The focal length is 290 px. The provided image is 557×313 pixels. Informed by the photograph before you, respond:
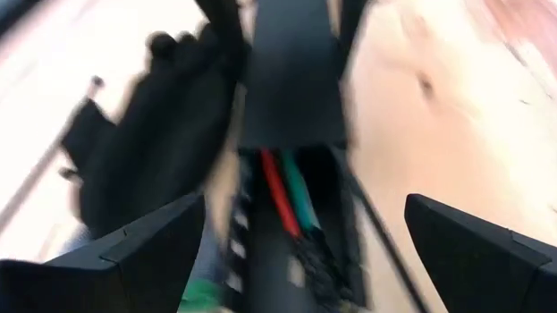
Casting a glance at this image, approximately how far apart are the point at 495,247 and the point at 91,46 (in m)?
0.344

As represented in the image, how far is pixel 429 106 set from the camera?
0.187m

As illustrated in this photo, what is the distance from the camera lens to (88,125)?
0.638 feet

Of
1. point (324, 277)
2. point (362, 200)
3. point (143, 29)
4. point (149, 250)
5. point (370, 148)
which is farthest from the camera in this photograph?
point (143, 29)

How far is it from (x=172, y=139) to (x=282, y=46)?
8.7 cm

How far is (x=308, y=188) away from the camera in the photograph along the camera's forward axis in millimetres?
145

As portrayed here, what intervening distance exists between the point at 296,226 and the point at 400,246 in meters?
0.051

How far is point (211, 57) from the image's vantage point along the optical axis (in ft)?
0.717

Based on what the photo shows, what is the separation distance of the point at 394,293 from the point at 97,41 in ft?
1.094

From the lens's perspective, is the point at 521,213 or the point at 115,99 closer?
the point at 521,213

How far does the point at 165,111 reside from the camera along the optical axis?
0.625ft

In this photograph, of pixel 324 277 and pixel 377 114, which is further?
pixel 377 114

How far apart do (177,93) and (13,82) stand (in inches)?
7.06

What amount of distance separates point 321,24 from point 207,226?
12.9cm

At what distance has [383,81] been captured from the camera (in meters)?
0.206

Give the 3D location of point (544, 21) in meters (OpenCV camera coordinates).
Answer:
(0.209, -0.107, 0.223)

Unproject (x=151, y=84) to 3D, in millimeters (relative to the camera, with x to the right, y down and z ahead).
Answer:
(-85, -48, 194)

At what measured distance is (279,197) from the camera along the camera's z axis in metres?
0.144

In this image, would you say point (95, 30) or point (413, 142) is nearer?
point (413, 142)

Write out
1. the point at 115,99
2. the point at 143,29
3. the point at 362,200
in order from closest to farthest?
the point at 362,200 < the point at 115,99 < the point at 143,29

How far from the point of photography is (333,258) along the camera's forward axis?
0.420 ft

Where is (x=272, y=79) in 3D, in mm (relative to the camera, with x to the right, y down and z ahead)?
(-3, -39, 145)

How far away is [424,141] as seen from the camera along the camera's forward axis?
171mm
